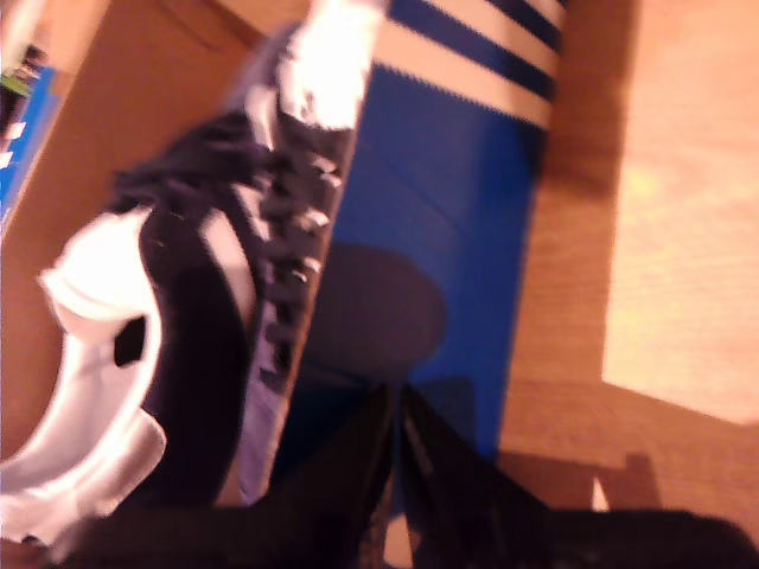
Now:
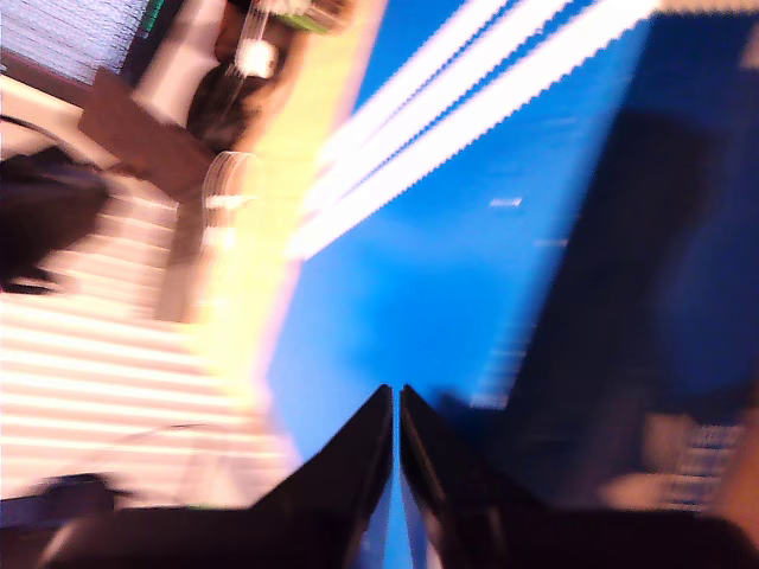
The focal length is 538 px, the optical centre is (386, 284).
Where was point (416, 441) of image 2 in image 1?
on the gripper
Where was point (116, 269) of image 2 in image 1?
out of view
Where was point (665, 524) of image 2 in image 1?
on the gripper
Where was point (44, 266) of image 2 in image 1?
out of view
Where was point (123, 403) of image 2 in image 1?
out of view
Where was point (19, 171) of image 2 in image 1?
out of view
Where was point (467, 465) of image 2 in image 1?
on the gripper
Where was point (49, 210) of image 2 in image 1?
out of view
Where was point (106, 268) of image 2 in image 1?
out of view
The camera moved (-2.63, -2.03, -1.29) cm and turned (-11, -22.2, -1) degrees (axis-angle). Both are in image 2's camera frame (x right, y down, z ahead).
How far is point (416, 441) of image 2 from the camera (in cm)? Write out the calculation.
Match in image 1: it moves with the camera, so can't triangulate
Estimated depth ~ 10.0 cm
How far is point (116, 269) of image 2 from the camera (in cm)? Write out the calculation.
Match in image 1: out of view, so can't triangulate
Estimated depth ~ 99.8 cm
